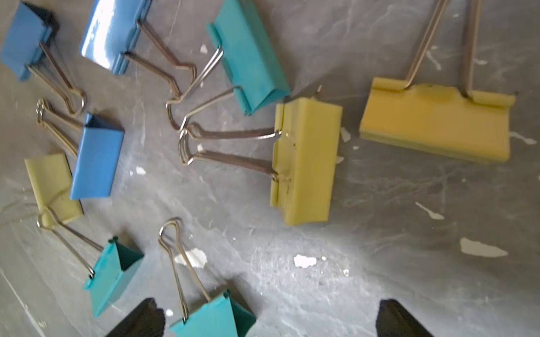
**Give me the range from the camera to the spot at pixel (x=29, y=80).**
approx. 22.4 centimetres

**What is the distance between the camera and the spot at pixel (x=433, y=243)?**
approx. 12.2 centimetres

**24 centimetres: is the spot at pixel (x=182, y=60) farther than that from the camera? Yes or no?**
no

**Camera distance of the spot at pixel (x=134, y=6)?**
approx. 16.3 centimetres

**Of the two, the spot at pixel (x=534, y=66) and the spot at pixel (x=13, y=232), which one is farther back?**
the spot at pixel (x=13, y=232)

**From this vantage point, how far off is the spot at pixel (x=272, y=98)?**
approx. 13.3 centimetres

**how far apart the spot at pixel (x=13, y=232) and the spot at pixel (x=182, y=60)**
approx. 25.7 centimetres

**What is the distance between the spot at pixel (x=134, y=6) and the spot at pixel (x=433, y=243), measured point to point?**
approx. 20.8 centimetres

